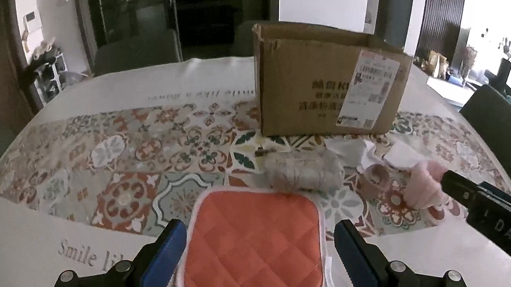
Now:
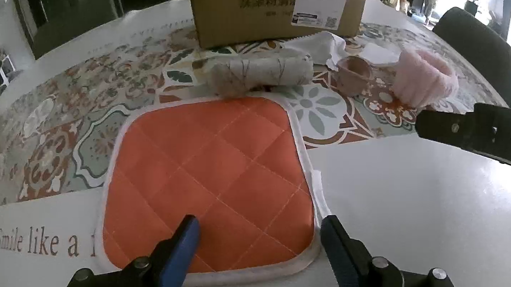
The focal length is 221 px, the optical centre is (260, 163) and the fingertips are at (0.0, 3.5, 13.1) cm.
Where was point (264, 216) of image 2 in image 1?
[292, 279]
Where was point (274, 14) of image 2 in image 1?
[324, 116]
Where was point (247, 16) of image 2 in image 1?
[303, 116]
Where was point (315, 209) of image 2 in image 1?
[323, 280]
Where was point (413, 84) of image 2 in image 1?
[417, 195]
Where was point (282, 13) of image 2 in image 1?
[330, 115]
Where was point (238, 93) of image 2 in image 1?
[287, 191]
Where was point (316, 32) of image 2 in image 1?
[354, 132]
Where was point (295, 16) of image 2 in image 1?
[339, 119]
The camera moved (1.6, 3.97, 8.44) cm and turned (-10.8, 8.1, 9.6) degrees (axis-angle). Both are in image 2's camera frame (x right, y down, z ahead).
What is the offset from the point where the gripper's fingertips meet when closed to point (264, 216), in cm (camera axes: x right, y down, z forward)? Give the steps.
Match in image 1: (292, 279)
Lens distortion: too large to triangulate
Depth by eye ≈ 12.5 cm
Right of the camera = (x − centre x) × depth / focal length = (264 − 260) × 12.5 / 221 = 0.2 cm
Down from the camera = (y − centre y) × depth / focal length = (216 − 163) × 12.5 / 221 = 3.0 cm
Offset = (right, down, depth) − fingertips = (0.2, 3.0, 12.5) − (0.0, 3.5, 13.1) = (0.2, -0.5, -0.6) cm
Is that point where the fingertips would close? yes
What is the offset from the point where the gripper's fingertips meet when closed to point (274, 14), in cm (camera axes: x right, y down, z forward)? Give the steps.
Match in image 1: (324, 116)
Lens distortion: too large to triangulate
Depth by eye ≈ 22.3 cm
Right of the camera ≈ 1.7 cm
Down from the camera ≈ -18.1 cm
Offset = (right, down, depth) − fingertips = (1.7, -18.1, 22.3) − (0.0, 3.5, 13.1) = (1.7, -21.6, 9.2) cm
Is that point where the fingertips would close? no
